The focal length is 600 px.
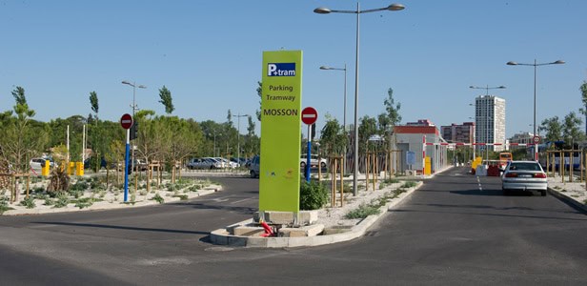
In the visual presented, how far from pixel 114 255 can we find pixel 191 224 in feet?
16.6

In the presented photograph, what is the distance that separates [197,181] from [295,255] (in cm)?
2419

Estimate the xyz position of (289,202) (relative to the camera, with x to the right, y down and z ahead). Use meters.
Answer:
(-0.09, 1.24, 12.53)

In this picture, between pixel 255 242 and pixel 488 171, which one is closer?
pixel 255 242

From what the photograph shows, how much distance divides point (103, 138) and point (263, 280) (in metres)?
46.7

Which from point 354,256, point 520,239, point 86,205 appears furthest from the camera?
point 86,205

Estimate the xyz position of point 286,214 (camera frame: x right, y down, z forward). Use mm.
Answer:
(-148, 1475, 12555)

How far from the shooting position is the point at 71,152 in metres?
47.8

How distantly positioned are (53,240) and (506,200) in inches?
648

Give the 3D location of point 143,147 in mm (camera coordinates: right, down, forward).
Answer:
(-8436, 241, 33969)

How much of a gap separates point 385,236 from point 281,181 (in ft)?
8.08

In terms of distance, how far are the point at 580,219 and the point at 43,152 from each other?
2035 centimetres

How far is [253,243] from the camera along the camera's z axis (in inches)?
456

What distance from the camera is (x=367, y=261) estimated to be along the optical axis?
31.7 feet

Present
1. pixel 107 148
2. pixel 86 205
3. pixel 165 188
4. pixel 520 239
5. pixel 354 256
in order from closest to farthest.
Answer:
pixel 354 256, pixel 520 239, pixel 86 205, pixel 165 188, pixel 107 148

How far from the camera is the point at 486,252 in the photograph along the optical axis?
1062cm

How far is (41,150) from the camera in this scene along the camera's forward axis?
24.7 metres

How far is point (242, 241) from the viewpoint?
11656mm

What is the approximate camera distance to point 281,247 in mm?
11500

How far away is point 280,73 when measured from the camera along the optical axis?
1248 cm

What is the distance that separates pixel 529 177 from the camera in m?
24.5

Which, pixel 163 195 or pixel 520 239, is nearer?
pixel 520 239

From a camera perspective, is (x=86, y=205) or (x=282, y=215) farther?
(x=86, y=205)
